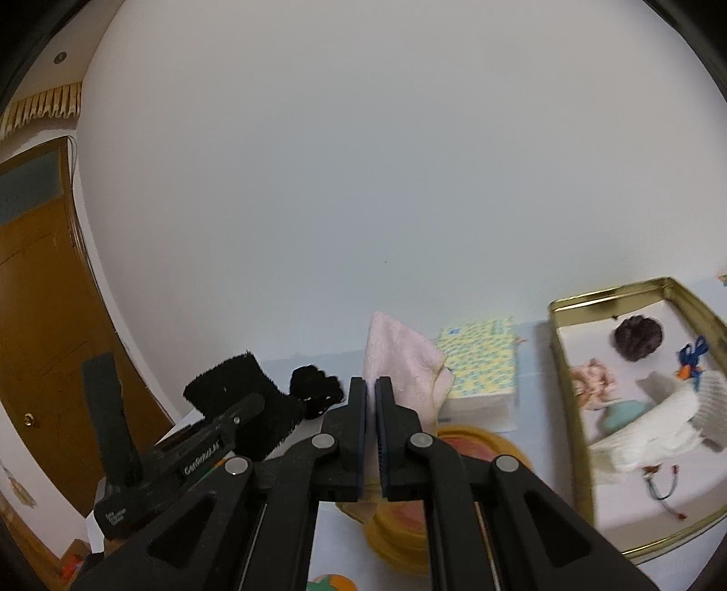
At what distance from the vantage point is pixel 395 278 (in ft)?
1.344

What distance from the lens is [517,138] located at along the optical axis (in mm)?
250

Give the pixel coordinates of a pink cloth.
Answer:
[399, 359]

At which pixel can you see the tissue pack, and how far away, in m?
[481,363], 0.243 m

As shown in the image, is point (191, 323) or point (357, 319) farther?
point (191, 323)

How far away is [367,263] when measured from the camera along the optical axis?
16.34 inches

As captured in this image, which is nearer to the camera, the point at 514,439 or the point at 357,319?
the point at 514,439

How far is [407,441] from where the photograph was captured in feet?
0.261

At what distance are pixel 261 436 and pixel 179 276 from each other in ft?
2.024

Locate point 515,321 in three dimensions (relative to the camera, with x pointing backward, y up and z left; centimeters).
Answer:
(-36.5, -1.3, -22.1)

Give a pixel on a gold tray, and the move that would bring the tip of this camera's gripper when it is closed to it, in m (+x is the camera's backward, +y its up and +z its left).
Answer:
[563,373], offset (-0.071, -0.018, -0.178)

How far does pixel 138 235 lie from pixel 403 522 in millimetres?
975

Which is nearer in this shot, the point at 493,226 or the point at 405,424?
the point at 405,424

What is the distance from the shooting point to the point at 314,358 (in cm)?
54.4

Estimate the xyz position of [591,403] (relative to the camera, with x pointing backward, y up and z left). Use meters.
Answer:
(-0.172, -0.079, -0.197)

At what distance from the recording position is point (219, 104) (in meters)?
0.346

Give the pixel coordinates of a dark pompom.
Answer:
(637, 337)

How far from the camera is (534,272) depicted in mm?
322

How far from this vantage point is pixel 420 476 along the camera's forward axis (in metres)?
0.068

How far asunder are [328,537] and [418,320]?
1.075ft

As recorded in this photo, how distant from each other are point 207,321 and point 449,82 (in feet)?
2.442
